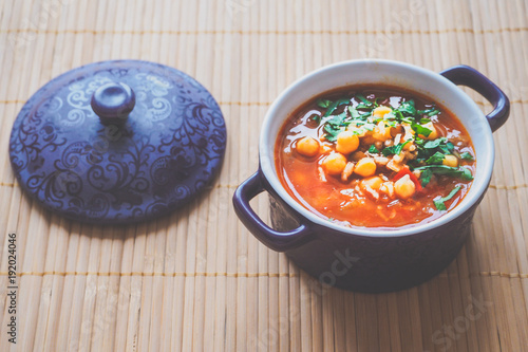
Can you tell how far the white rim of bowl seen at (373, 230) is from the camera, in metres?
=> It's about 0.380 metres away.
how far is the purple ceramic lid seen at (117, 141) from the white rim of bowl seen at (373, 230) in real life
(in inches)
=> Looks like 5.6 inches.
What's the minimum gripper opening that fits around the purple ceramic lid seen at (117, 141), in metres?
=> My estimate is 0.109 metres.
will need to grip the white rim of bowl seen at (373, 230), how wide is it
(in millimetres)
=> Roughly 103 millimetres.
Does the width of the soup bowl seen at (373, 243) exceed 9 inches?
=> No.
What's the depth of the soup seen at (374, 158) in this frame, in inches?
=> 16.3 inches, roughly.
